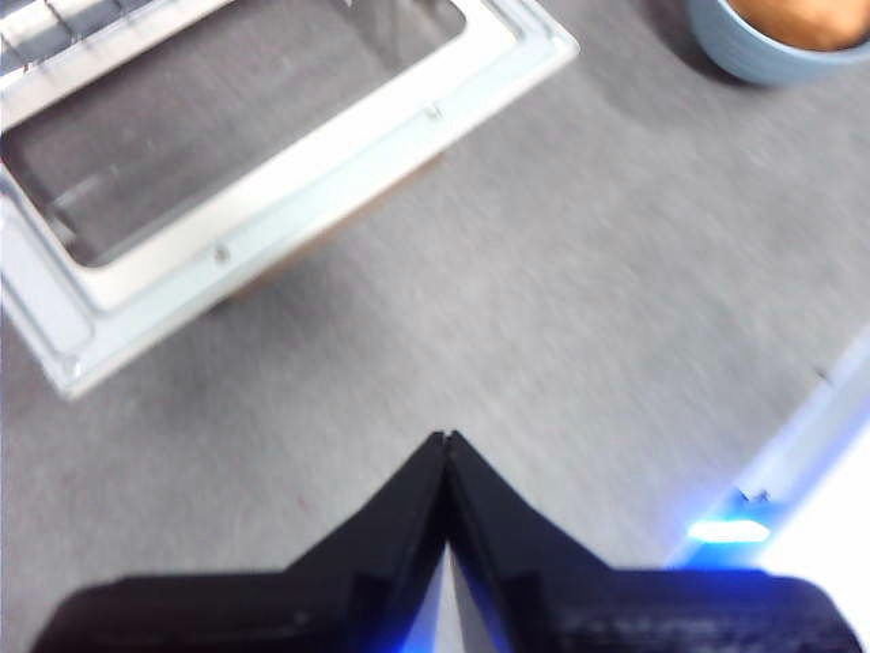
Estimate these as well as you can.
- With pixel x growing to the right, is the potato at <802, 23>'s x-coordinate smaller or larger than the gripper's in the camera image?
- larger
- If I tell the robot to shift its gripper rightward in the camera frame, will that help it reach the potato at <802, 23>?
- yes
